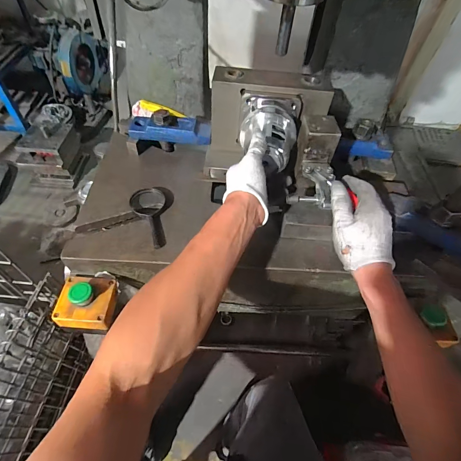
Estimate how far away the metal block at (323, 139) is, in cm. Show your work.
Opposite edges: (320, 115), (320, 162)
Real size: about 7.3 cm
Size in pixels = 162 - 115 = 47 px
Focal length: about 290 px
Distance = focal length * real size / size in pixels = 290 * 7.3 / 47 = 45.0 cm
